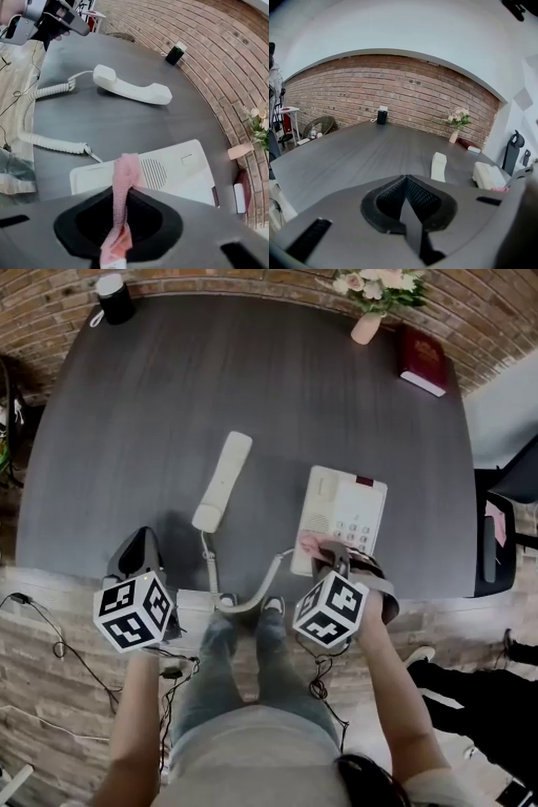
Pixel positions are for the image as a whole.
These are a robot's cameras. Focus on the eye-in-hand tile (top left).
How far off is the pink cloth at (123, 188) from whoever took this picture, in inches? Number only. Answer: 3.4
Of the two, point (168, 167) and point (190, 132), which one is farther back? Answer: point (190, 132)
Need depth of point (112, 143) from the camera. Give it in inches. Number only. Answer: 6.7
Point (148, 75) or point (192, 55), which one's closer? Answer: point (148, 75)
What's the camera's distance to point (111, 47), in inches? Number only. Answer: 14.0
